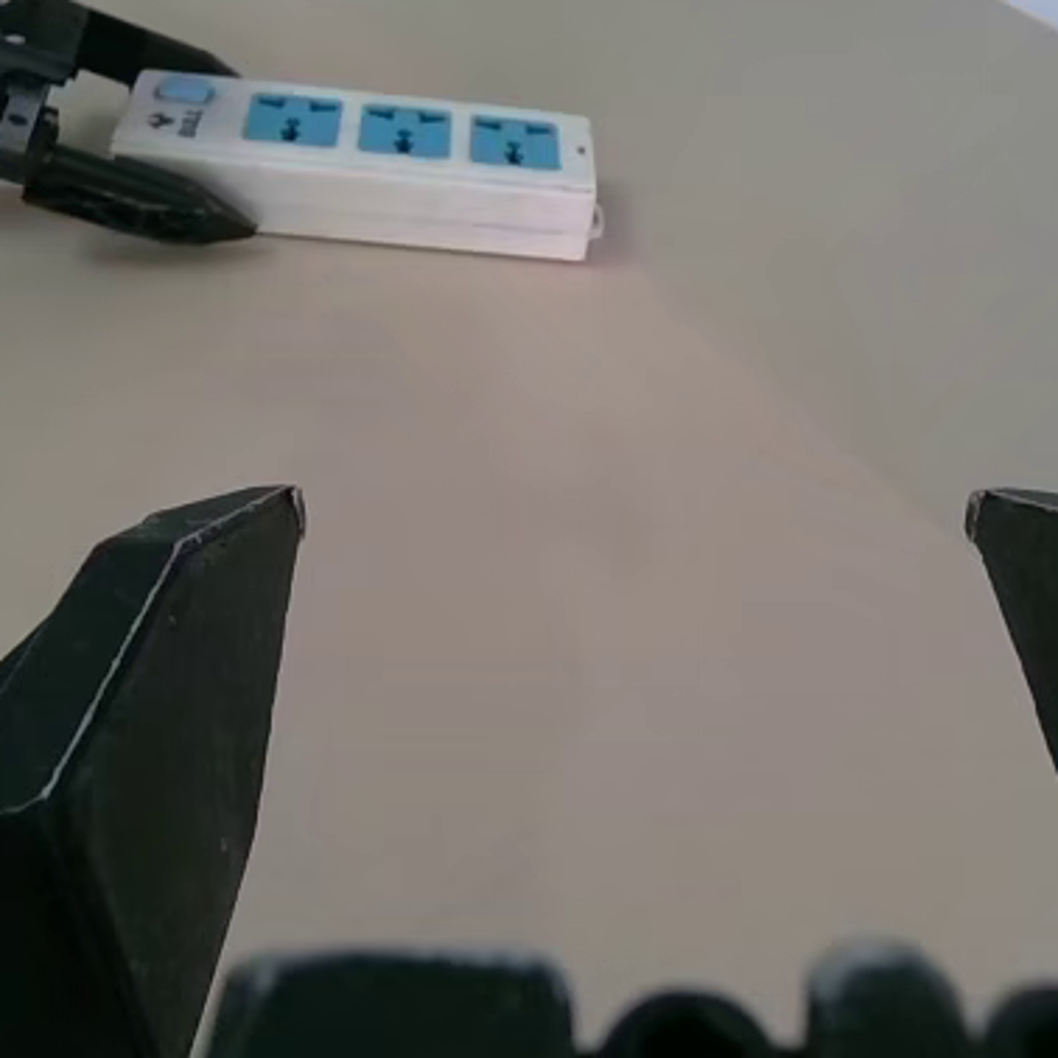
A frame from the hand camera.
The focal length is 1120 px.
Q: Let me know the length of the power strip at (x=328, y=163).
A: 16.9 centimetres
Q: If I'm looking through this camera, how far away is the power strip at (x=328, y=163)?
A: 39.3 centimetres
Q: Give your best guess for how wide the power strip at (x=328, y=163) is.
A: 5.7 centimetres
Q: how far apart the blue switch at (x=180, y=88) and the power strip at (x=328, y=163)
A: 6.7 centimetres
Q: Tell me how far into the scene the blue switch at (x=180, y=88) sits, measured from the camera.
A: 40.8 centimetres
